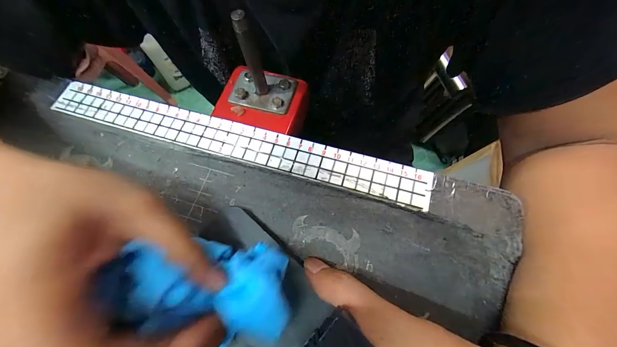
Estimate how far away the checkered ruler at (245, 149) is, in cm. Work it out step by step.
Opposite edges: (57, 96), (431, 193)
True size ≈ 31.1 cm
Size in the image = √((431 − 57)² + (193 − 96)²) = 386 px
Focal length ≈ 270 px
Depth = focal length × true size ÷ size in the image = 270 × 31.1 ÷ 386 = 21.8 cm
